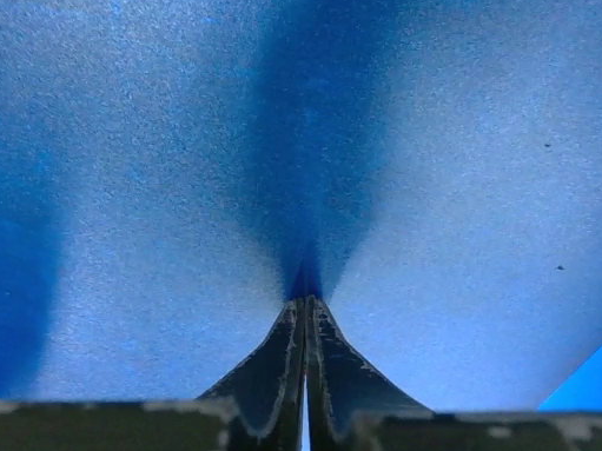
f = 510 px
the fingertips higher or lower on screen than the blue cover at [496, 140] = lower
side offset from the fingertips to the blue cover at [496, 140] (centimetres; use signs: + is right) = 4.6
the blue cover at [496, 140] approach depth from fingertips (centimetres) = 1.6
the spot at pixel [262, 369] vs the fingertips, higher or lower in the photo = lower
